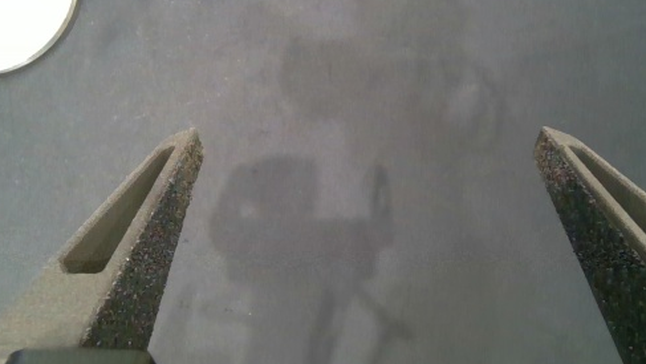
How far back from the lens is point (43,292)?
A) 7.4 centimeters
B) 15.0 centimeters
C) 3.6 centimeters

A

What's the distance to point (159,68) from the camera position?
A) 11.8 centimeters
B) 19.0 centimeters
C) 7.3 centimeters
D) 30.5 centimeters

D

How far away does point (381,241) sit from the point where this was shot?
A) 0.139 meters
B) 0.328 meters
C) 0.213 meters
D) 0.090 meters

B

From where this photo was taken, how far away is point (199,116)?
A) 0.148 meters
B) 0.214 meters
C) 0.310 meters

C

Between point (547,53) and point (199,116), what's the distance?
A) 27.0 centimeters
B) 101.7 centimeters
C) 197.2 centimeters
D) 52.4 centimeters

A

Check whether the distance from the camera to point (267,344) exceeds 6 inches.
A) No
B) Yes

B

